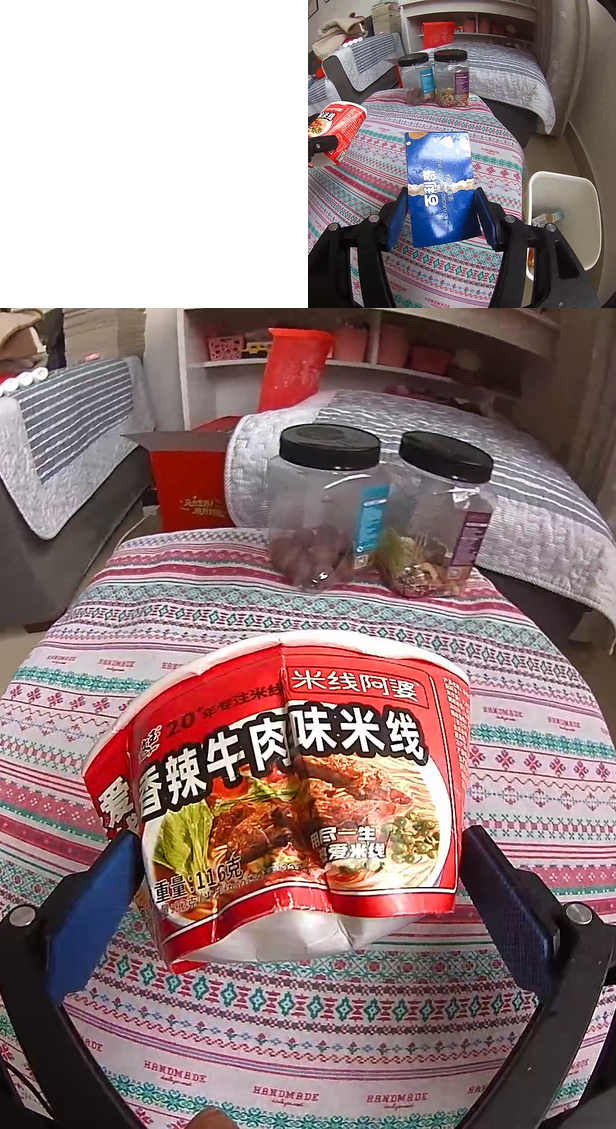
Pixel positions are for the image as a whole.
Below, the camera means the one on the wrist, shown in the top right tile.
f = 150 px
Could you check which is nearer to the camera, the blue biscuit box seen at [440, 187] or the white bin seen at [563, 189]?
the blue biscuit box
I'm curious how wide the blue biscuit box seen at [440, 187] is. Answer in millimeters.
52 mm
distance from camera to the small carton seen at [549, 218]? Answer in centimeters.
28.5 cm
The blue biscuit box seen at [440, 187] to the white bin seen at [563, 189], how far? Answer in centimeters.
34.6 cm
